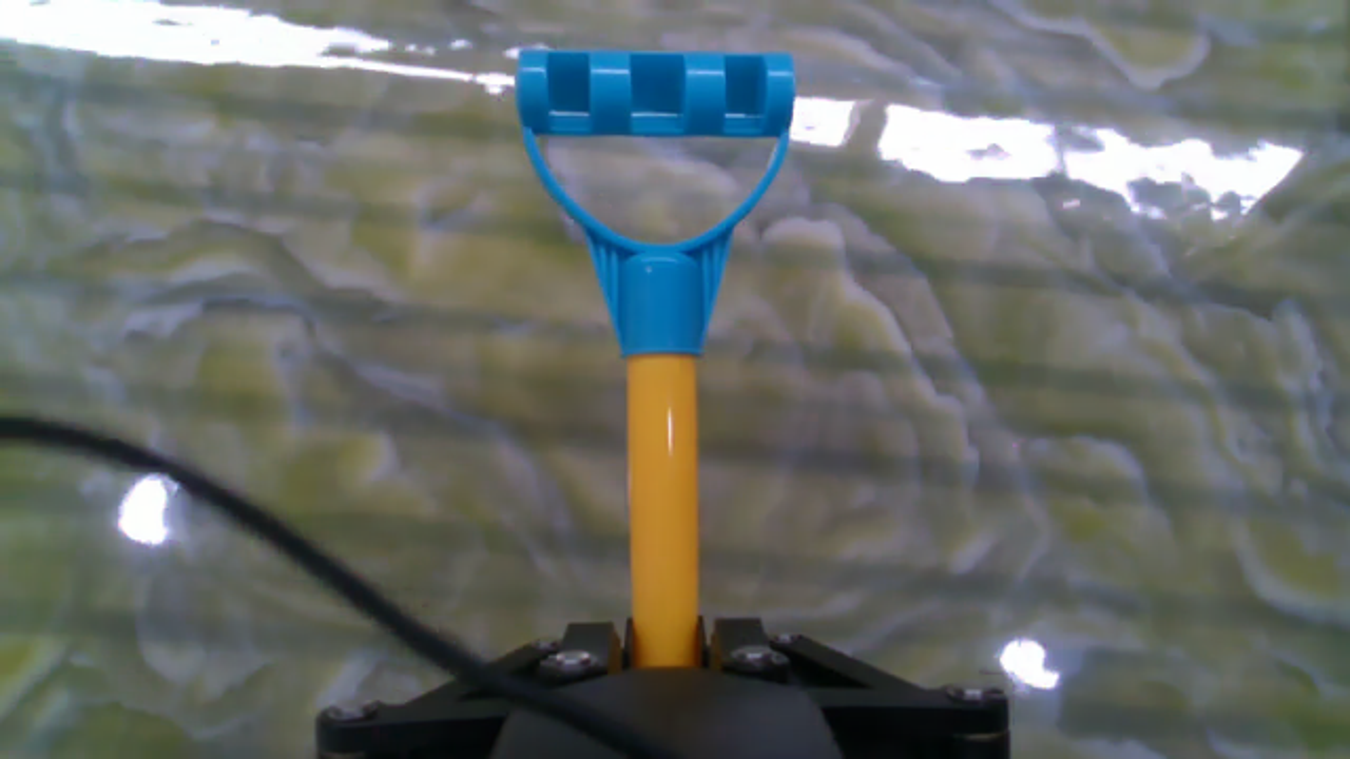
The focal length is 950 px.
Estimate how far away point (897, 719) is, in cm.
12.1
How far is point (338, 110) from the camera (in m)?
0.383
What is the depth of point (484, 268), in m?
0.368
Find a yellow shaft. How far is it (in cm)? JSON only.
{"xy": [663, 382], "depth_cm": 16.0}
